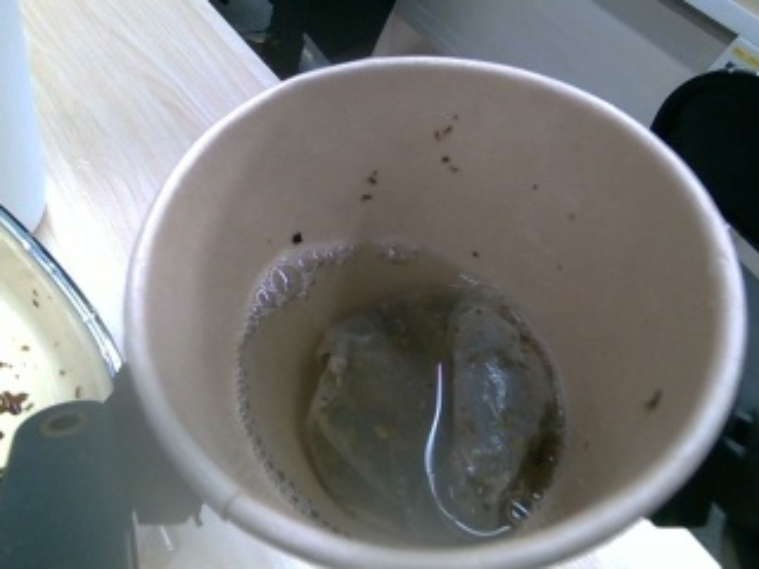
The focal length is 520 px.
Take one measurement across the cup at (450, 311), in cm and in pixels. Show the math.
Actual size ≈ 8.3 cm
Endpoints: (126, 311), (743, 311)
Size in pixels = 743 − 126 = 617 px
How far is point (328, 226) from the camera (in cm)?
12.5
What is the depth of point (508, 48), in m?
1.446
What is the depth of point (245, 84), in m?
0.451
